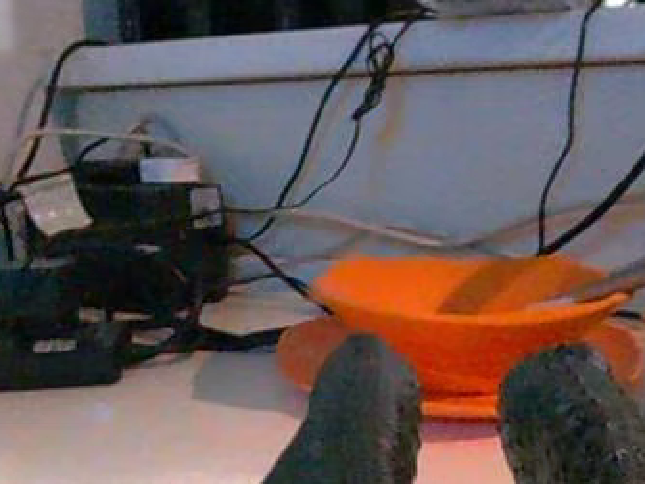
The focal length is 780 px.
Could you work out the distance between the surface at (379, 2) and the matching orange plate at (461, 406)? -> Around 17.2 inches
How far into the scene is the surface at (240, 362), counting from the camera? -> Around 20.1 inches
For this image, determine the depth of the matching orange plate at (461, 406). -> Around 15.1 inches
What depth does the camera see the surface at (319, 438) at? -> Around 3.0 inches
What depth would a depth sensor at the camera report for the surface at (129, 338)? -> Around 20.2 inches
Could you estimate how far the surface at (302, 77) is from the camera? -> Around 26.7 inches
